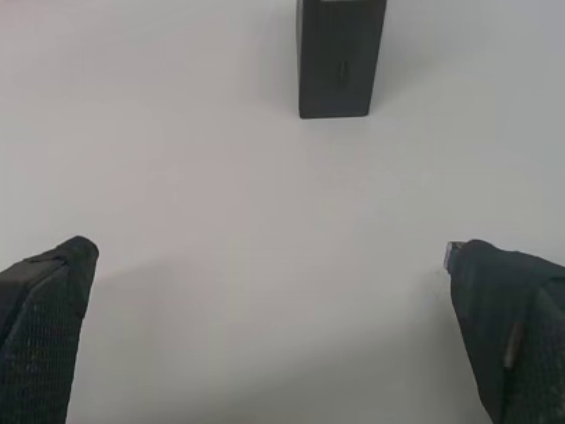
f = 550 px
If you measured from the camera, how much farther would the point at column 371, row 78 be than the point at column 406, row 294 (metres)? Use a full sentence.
Depth-wise, the point at column 371, row 78 exceeds the point at column 406, row 294 by 0.035 m.
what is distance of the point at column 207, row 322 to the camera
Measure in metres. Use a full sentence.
Relative to the camera, the point at column 207, row 322 sits at a depth of 0.115 m.
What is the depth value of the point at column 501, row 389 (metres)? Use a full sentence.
The camera depth at the point at column 501, row 389 is 0.082 m.
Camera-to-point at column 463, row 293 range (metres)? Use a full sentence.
The camera sees the point at column 463, row 293 at a depth of 0.095 m.
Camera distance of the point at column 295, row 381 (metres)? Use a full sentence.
From the lens, the point at column 295, row 381 is about 0.107 m away.
